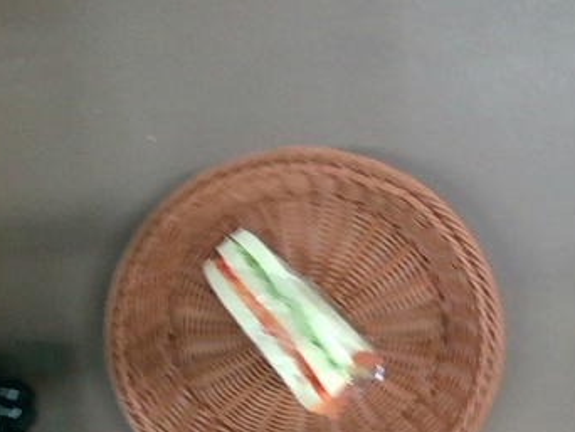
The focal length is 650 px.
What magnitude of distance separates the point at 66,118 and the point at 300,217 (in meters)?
0.192

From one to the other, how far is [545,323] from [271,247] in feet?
0.769

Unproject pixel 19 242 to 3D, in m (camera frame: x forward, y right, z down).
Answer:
(0.542, -0.210, 0.022)

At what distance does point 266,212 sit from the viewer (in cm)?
50.7

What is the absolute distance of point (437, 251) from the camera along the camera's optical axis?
483mm

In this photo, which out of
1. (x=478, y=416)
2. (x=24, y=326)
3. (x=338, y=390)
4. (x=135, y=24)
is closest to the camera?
(x=338, y=390)

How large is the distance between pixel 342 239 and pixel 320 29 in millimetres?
158

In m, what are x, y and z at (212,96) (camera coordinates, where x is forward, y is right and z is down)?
(0.511, -0.055, -0.089)

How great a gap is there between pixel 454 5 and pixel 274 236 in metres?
0.219

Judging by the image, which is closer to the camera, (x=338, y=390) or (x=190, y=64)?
(x=338, y=390)

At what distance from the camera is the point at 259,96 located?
0.508m

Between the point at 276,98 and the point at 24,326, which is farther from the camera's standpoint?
the point at 24,326

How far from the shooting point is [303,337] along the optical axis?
1.393 ft

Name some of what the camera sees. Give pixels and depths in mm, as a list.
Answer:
- sandwich (291, 316): 436 mm

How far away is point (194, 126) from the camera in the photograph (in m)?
0.516

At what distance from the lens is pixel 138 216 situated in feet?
1.740

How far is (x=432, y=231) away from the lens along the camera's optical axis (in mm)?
467

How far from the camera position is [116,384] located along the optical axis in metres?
0.492
